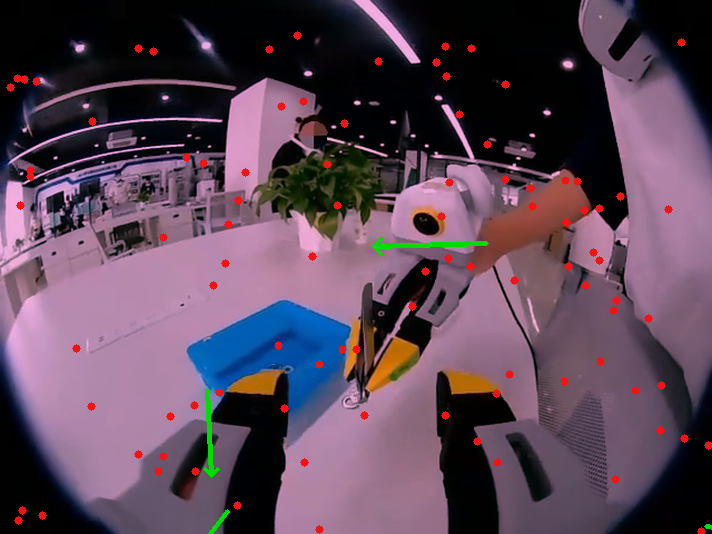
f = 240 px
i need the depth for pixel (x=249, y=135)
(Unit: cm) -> approximately 269.6 centimeters
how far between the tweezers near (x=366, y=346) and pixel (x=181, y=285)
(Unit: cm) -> approximately 49.4 centimeters
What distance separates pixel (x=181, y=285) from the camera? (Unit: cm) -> approximately 43.0 centimeters
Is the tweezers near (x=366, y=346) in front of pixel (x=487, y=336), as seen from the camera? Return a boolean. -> true
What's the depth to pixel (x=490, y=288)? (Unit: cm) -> approximately 53.6 centimeters
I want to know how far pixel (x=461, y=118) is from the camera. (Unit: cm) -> approximately 369.6 centimeters
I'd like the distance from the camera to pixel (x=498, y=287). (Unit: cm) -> approximately 54.6 centimeters
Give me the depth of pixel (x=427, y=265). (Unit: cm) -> approximately 21.8 centimeters
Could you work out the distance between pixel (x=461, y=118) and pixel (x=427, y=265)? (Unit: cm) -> approximately 498.7 centimeters
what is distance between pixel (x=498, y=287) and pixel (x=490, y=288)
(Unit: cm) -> approximately 3.8 centimeters
